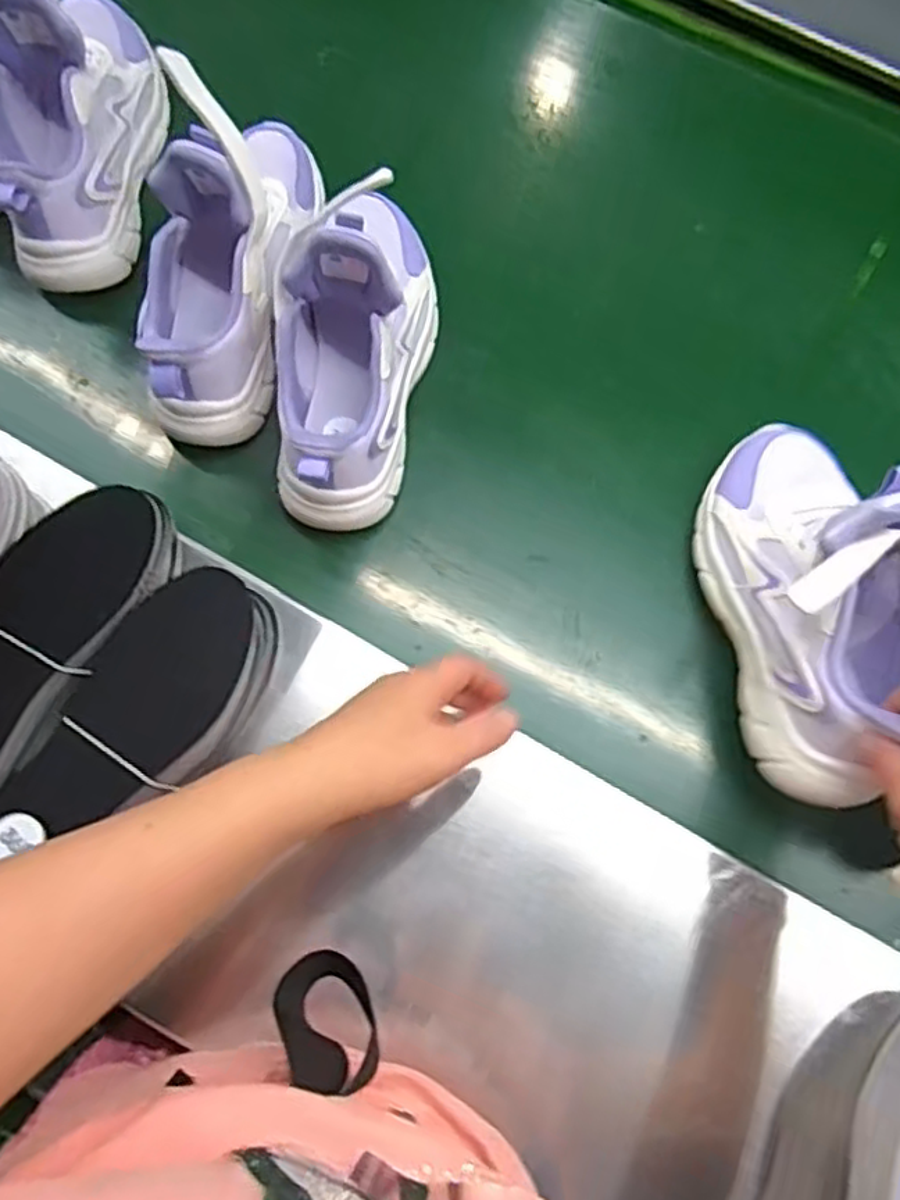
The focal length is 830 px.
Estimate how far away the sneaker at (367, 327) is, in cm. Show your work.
Opposite edges: (363, 180), (360, 530)
Physical size across the view ≈ 21.5 cm
Size in pixels = sqrt((363 - 360)^2 + (530 - 180)^2) = 350 px
Depth = focal length * physical size / size in pixels = 830 * 21.5 / 350 = 51.0 cm
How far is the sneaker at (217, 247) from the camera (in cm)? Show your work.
Opposite edges: (189, 61), (162, 431)
Physical size across the view ≈ 22.9 cm
Size in pixels = sqrt((189 - 162)^2 + (431 - 61)^2) = 371 px
Depth = focal length * physical size / size in pixels = 830 * 22.9 / 371 = 51.2 cm
